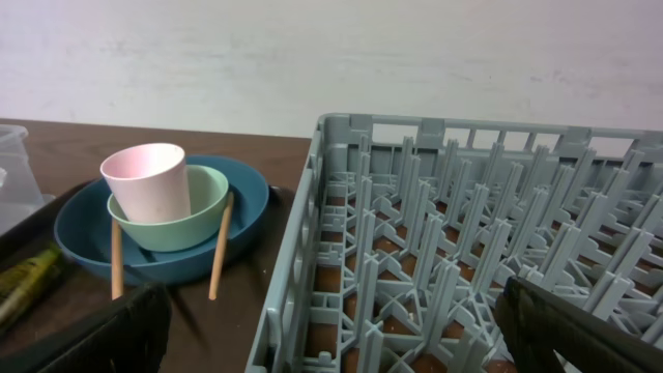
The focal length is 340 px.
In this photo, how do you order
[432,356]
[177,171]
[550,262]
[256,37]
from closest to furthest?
1. [432,356]
2. [550,262]
3. [177,171]
4. [256,37]

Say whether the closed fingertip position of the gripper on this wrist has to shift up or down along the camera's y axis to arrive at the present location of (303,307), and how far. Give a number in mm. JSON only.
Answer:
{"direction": "down", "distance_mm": 55}

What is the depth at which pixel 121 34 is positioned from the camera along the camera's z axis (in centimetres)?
55.6

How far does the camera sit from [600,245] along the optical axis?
0.38 metres

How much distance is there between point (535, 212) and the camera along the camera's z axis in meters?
0.31

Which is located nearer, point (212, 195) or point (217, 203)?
point (217, 203)

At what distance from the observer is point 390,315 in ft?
0.92

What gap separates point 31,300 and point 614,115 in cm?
83.3

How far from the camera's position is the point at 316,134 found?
38.3cm

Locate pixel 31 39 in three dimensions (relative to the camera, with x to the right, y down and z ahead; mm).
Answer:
(-509, -249, 572)

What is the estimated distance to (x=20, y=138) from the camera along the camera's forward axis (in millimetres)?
348

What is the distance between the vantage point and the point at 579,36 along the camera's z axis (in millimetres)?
521

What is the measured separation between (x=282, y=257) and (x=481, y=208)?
0.680 feet

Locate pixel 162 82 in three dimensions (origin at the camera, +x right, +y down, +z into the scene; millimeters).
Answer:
(-295, -182, 592)

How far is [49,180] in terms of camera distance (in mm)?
460

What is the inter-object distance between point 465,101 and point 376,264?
0.46 m

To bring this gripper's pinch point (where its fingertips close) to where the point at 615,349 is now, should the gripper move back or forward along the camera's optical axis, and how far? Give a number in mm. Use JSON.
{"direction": "back", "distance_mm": 36}

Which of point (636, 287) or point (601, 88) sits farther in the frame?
point (601, 88)

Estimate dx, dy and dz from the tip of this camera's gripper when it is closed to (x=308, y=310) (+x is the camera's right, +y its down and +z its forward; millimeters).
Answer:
(-16, 67, 179)

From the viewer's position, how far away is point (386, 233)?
1.210 ft

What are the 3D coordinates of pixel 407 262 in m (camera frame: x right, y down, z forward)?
(0.080, 0.078, 0.338)

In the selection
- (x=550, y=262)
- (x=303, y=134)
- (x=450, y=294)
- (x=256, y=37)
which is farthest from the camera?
(x=303, y=134)

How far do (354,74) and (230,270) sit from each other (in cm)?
38.5

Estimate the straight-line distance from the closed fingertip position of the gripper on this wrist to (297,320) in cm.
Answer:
14.5

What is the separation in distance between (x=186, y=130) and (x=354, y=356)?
1.744 ft

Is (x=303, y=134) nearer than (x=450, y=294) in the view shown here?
No

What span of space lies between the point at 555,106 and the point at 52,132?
2.927ft
